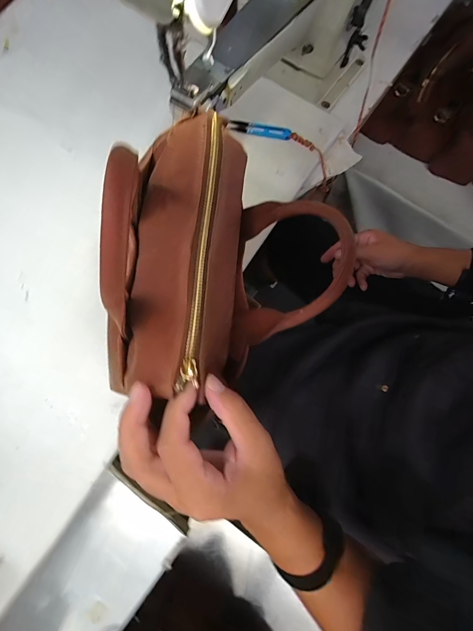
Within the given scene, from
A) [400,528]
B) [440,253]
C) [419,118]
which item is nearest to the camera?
[400,528]

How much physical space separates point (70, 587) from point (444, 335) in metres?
0.578

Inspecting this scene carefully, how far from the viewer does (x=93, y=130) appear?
0.446 metres

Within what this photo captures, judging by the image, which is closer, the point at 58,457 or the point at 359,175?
the point at 58,457

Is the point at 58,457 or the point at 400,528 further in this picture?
the point at 400,528

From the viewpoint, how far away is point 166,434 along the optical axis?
0.203 metres

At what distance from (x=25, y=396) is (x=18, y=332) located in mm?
80

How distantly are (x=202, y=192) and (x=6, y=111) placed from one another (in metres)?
0.457

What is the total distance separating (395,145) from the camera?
0.776m

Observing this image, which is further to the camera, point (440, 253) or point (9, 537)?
point (440, 253)

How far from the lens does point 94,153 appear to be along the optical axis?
44.6 centimetres

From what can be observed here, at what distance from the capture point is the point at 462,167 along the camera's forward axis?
0.749 m

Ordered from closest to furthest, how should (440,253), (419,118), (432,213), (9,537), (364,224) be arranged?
(9,537), (440,253), (419,118), (432,213), (364,224)

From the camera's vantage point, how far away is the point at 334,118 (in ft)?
1.695

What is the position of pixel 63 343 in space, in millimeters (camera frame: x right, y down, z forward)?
(-220, 36, 397)

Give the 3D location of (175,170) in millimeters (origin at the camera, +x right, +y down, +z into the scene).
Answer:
(-53, -125, 269)

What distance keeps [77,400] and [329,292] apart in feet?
1.063

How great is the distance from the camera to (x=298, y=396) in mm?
498

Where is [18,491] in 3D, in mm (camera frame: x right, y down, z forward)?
(-242, 196, 348)

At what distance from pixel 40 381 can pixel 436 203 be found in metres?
0.905

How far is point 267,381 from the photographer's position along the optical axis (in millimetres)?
503

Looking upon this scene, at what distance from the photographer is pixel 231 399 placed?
0.738ft

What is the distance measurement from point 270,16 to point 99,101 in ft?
0.834
